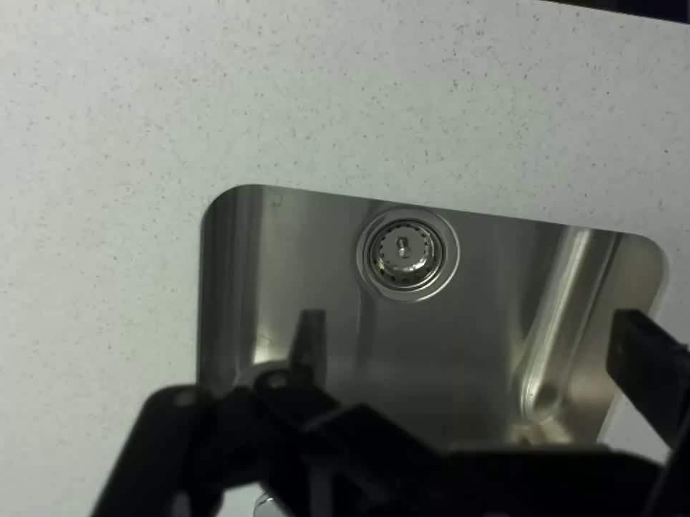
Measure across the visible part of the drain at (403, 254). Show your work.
Physical size ≈ 11.4 cm
Endpoints: (358, 254), (458, 254)
Apparent size = 458 − 358 = 100 px
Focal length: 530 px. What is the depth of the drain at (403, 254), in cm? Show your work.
Depth = focal length × physical size ÷ apparent size = 530 × 11.4 ÷ 100 = 60.4 cm
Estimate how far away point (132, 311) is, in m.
0.44
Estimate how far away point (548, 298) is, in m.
0.60
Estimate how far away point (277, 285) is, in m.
0.60
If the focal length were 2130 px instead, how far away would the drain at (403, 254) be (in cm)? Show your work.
Depth = focal length × physical size ÷ apparent size = 2130 × 11.4 ÷ 100 = 242.8 cm
